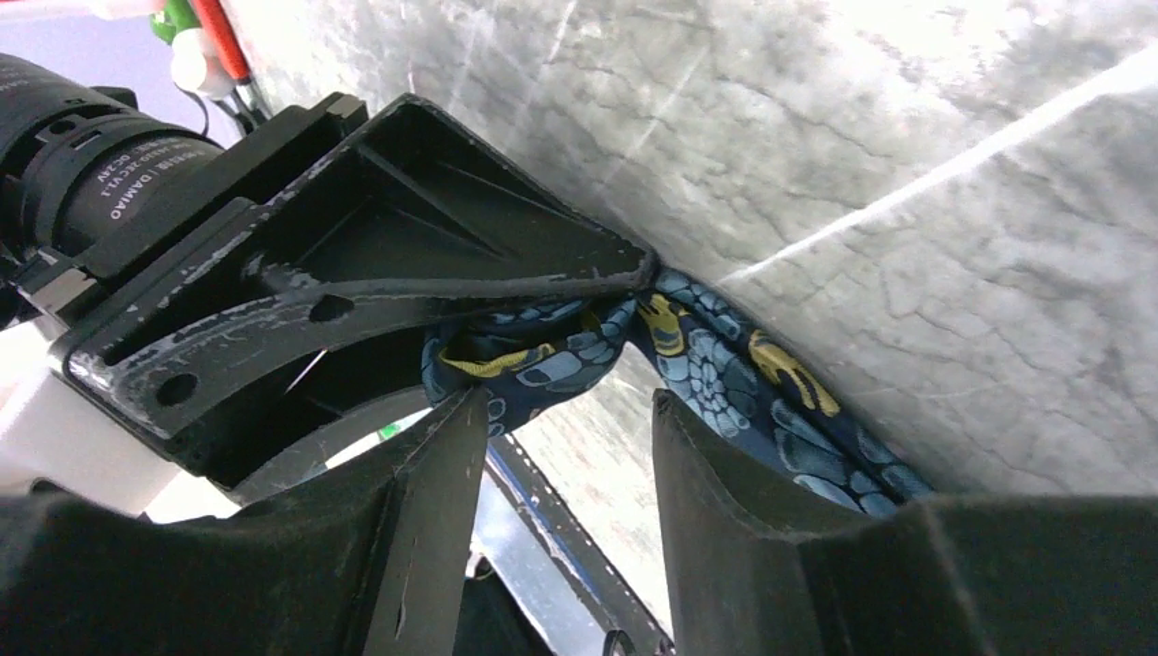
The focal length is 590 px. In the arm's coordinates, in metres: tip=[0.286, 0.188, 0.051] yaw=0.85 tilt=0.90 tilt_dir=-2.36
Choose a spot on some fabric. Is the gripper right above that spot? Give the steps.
Fabric: at (541, 351)
Going straight down, the gripper lands at: (665, 336)
Gap right in the image ≈ -0.014 m
Gap up in the image ≈ 0.005 m (measured parallel to the ground, though from here the point appears below the landing spot)
Image right, in the arm's axes = (cos(yaw), sin(yaw)) = (cos(0.85), sin(0.85)) = (0.660, 0.751)
Image up, in the arm's axes = (-sin(yaw), cos(yaw)) = (-0.751, 0.660)
Move = gap right × image right + gap up × image up = -0.014 × (0.660, 0.751) + 0.005 × (-0.751, 0.660) = (-0.013, -0.007) m
Goal = tip + move = (0.286, 0.188) + (-0.013, -0.007) = (0.273, 0.181) m
Length of the move = √((-0.013)² + (-0.007)²) = 0.015 m
Lined up (within 0.02 m)? 0.015 < 0.02, so yes
